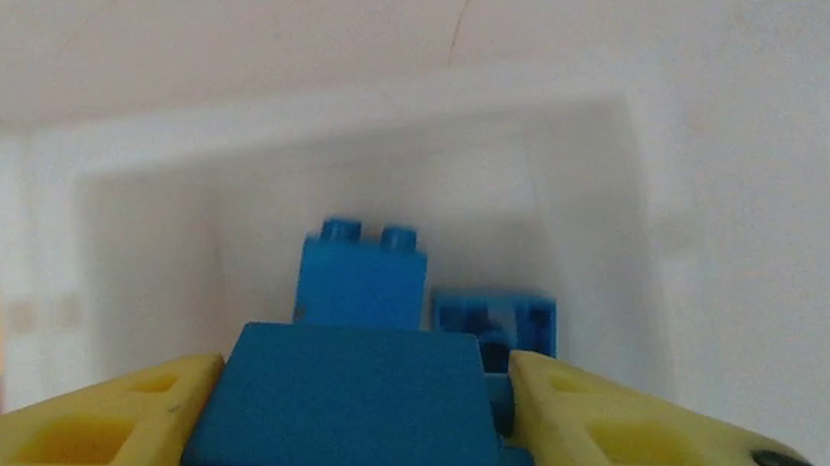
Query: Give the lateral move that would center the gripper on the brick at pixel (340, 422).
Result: Left: 0.003 m
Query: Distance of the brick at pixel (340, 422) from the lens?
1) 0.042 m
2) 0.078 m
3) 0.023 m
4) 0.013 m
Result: 2
